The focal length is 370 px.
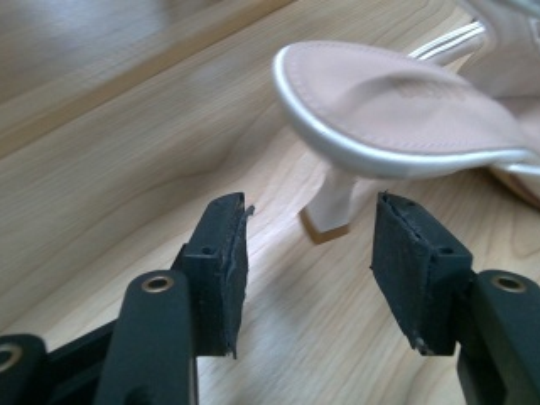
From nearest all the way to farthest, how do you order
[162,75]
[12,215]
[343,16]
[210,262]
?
1. [210,262]
2. [12,215]
3. [162,75]
4. [343,16]

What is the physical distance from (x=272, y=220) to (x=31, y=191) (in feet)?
0.319

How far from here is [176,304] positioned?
6.1cm

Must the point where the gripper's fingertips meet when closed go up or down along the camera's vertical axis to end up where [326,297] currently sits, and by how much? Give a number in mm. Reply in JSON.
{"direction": "down", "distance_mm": 27}

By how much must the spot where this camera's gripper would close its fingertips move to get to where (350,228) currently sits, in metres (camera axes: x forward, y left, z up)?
(0.031, -0.020, -0.004)

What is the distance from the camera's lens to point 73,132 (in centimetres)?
16.6

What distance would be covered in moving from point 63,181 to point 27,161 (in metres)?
0.021

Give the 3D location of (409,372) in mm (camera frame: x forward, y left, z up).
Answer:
(115, -44, -54)

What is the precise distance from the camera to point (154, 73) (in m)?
0.193

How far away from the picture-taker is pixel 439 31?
0.772ft

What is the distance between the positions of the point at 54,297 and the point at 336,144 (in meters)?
0.105

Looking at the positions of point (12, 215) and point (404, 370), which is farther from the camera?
point (12, 215)

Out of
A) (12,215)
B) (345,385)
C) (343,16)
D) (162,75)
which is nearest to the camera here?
(345,385)

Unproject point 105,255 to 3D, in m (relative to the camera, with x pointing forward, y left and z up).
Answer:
(0.131, 0.059, -0.019)

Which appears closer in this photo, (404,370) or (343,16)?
(404,370)

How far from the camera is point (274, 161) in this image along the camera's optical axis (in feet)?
0.531

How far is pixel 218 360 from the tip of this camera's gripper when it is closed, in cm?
5.1

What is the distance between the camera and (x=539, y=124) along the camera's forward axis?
16.0 centimetres

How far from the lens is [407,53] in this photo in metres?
0.217

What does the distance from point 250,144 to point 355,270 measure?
7.3 cm

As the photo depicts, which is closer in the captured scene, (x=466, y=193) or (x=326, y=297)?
(x=326, y=297)

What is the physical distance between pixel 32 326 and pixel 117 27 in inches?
6.69

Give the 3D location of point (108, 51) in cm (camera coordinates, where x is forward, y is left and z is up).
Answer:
(19.6, 8.7, 8.2)

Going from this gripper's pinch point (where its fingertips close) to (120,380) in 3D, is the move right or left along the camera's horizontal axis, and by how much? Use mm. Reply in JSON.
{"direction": "left", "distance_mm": 30}

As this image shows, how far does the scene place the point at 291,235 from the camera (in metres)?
0.140

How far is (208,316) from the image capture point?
7.3 cm

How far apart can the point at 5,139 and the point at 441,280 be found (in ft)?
0.567
